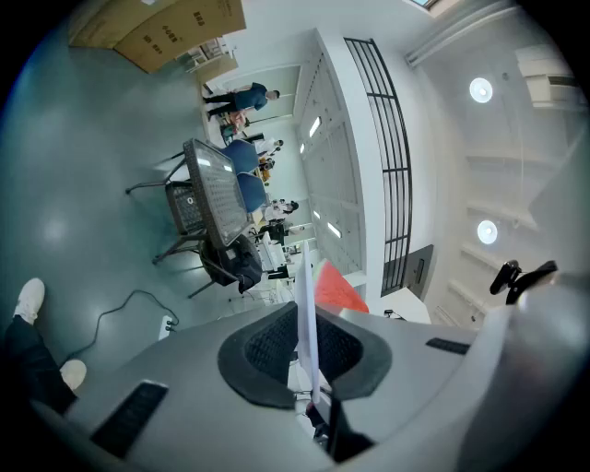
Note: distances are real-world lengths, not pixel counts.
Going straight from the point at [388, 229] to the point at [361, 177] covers 1.29 m.
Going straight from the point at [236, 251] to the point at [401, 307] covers 3.67 m.
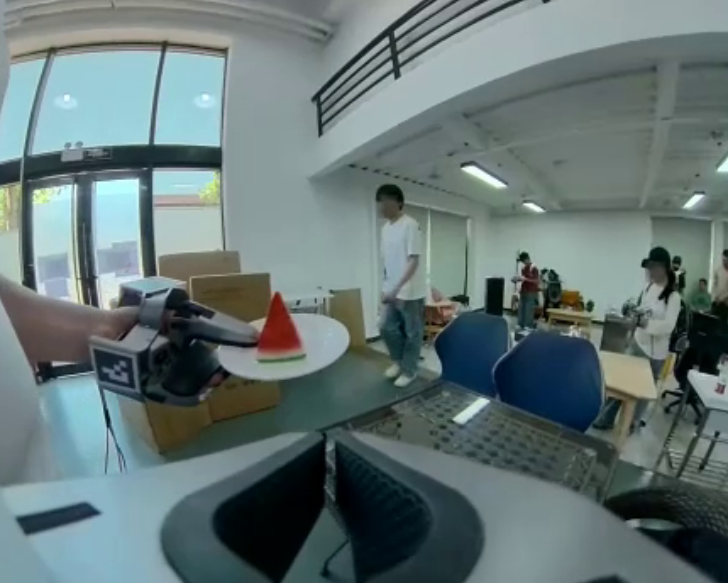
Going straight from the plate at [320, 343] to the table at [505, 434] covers 0.62 m.
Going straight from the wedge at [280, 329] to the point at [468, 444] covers 0.57 m.
